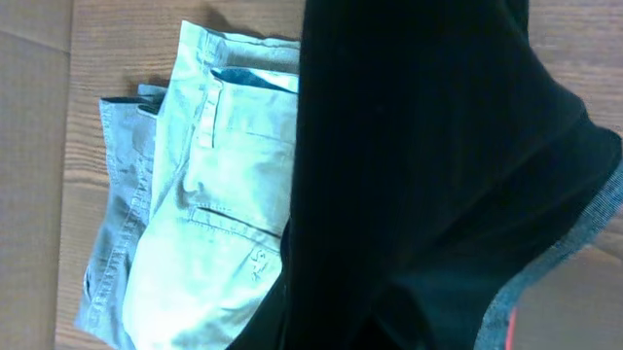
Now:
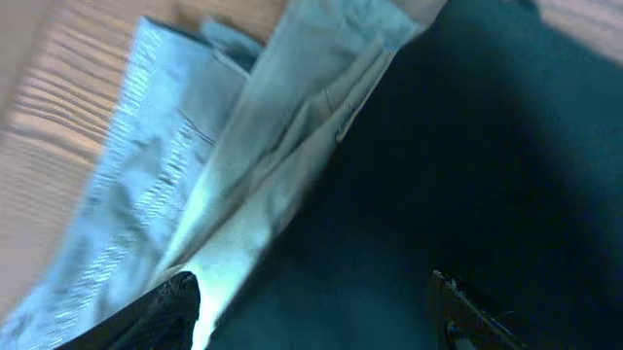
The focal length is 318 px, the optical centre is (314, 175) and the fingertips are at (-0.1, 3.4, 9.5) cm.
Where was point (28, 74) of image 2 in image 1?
[65, 146]
